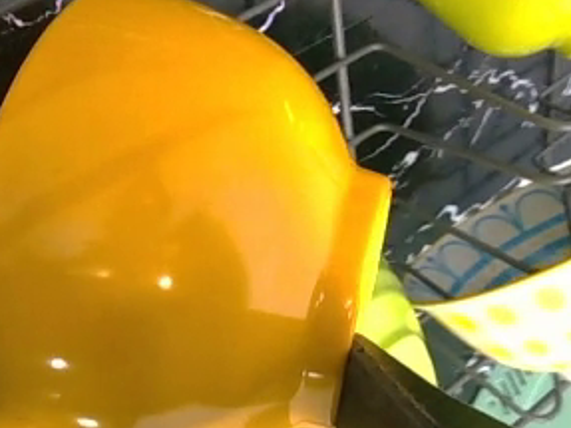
At what distance from the camera does the amber bowl @ x=158, y=239 appear? Measure in cm. Answer: 11.7 cm
Based on this photo, what's the distance between the amber bowl @ x=158, y=239 and the spot at pixel x=494, y=353? Measure in cm. Answer: 18.3 cm
Which of the spot at pixel x=215, y=32 and the spot at pixel x=26, y=160 is at the front, depth-wise? Answer: the spot at pixel x=26, y=160
What's the distance to the spot at pixel x=223, y=208 from the camera position? Measure in cm. Answer: 12.3 cm
At what distance from the camera does the spot at pixel x=136, y=385 appear? Measure in cm. Answer: 11.8 cm
What's the depth to the spot at pixel x=369, y=150? Measure in cm. Answer: 31.1 cm
Which is closest to the camera between the spot at pixel x=275, y=285 and the spot at pixel x=494, y=353? Answer: the spot at pixel x=275, y=285
Distance of the spot at pixel x=136, y=385 relative to the spot at pixel x=215, y=32? Measure in cm. Answer: 6.4 cm
